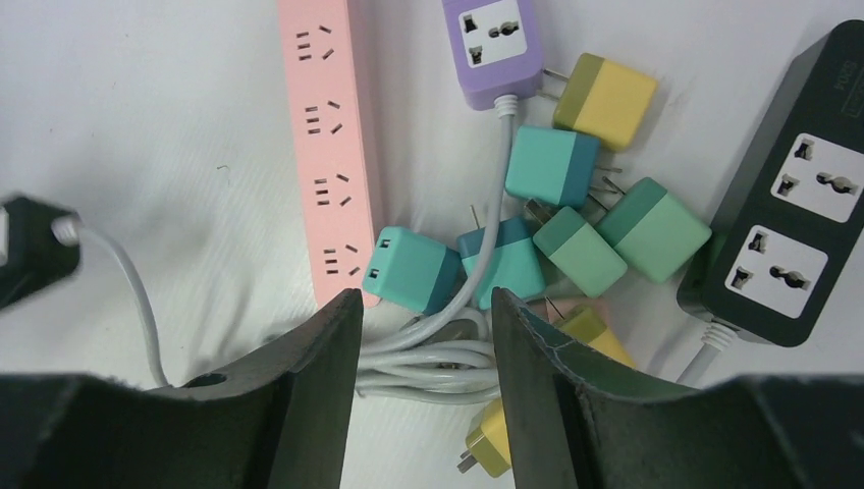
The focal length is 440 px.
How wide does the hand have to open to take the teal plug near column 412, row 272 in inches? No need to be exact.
2 in

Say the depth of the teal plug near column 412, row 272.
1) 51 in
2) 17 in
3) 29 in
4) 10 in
4

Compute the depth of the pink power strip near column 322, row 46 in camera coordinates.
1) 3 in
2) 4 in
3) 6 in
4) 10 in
4

